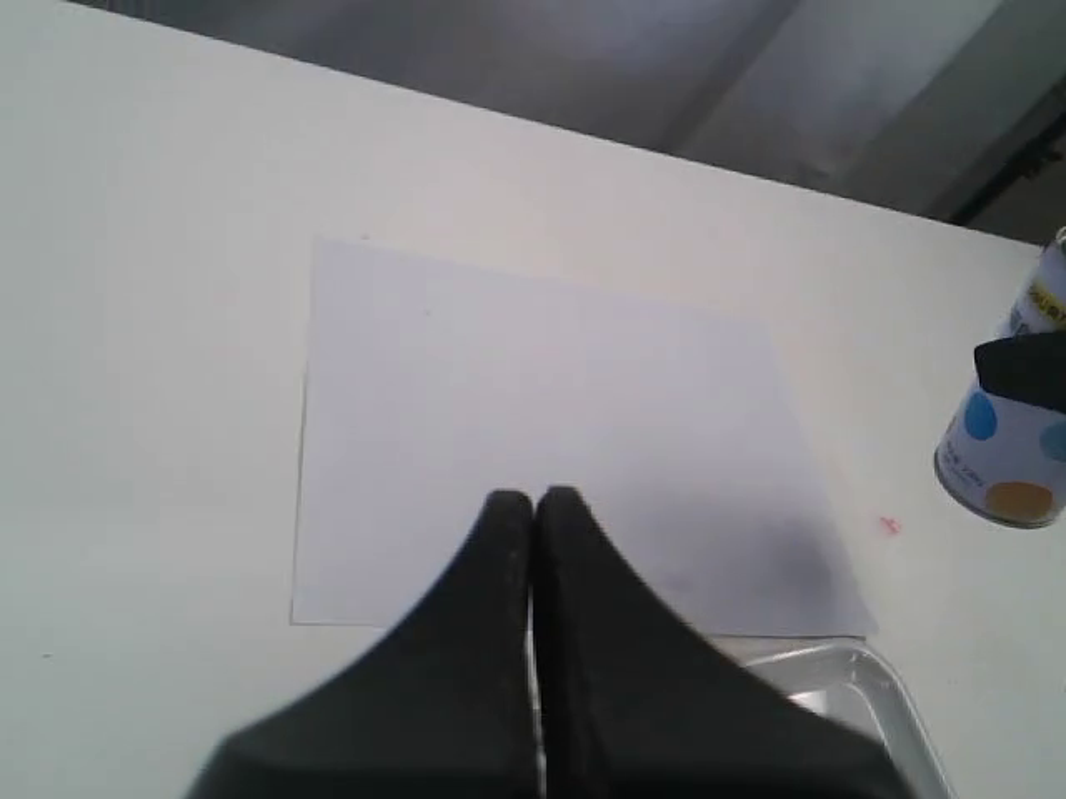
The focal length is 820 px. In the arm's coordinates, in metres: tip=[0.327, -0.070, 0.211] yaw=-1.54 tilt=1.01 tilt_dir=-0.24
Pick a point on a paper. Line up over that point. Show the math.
Paper: pixel (550, 416)
Going straight down, the gripper lands at: (271, 793)
Error right in the picture ≈ 0.123 m
Error up in the picture ≈ 0.197 m
Picture right, in the arm's axes = (cos(yaw), sin(yaw)) = (cos(-1.54), sin(-1.54)) = (0.031, -1.000)
Picture up, in the arm's axes = (-sin(yaw), cos(yaw)) = (1.000, 0.031)
Move = error right × picture right + error up × picture up = 0.123 × (0.031, -1.000) + 0.197 × (1.000, 0.031) = (0.201, -0.117) m
Target = tip + move = (0.327, -0.070) + (0.201, -0.117) = (0.528, -0.187) m
Distance to move = √(0.201² + (-0.117)²) = 0.233 m
Lined up to begin with (within 0.02 m)? 0.233 ≥ 0.02, so no
